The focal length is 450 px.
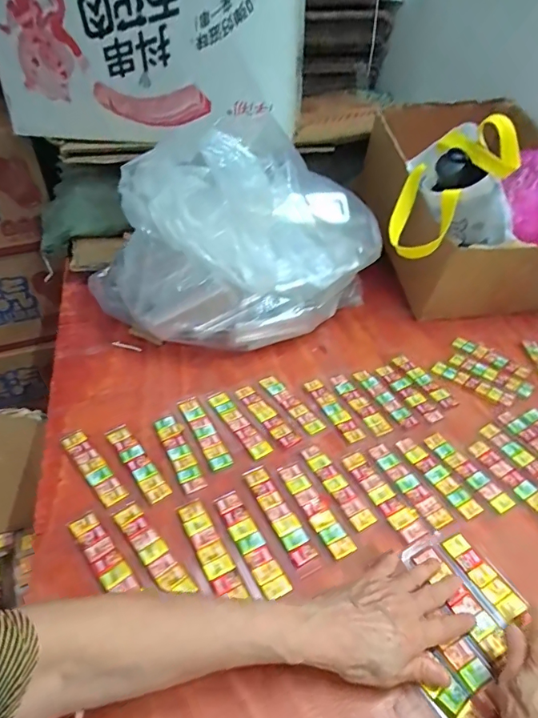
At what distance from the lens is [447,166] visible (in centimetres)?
61.5

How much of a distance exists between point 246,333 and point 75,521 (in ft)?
1.041

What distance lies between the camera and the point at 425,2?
1163 mm

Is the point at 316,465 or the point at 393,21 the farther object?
the point at 393,21

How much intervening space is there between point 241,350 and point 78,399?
0.794 ft

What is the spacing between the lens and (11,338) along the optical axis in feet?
4.097

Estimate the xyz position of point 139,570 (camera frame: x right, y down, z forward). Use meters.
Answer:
(-0.124, 0.204, 0.436)

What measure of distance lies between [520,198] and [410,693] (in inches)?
28.44

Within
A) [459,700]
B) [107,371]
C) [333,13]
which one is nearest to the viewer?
[459,700]

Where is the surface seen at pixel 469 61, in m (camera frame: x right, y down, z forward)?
(0.531, -0.788, 1.173)

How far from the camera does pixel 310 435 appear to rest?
0.572 meters

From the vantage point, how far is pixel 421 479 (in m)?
0.526

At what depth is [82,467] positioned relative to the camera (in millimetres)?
523

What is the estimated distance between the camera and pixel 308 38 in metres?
1.151

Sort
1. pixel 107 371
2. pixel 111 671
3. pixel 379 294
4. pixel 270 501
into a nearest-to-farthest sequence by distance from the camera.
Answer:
pixel 111 671
pixel 270 501
pixel 107 371
pixel 379 294

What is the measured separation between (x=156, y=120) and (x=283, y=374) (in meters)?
0.498

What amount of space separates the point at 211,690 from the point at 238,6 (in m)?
0.858

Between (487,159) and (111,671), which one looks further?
(487,159)

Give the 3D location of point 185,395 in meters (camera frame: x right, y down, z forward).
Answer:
(-0.115, 0.050, 0.621)

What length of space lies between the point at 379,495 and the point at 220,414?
22.3 cm

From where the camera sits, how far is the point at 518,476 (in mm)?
533

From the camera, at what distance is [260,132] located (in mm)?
700

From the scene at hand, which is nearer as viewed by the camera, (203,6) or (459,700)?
(459,700)
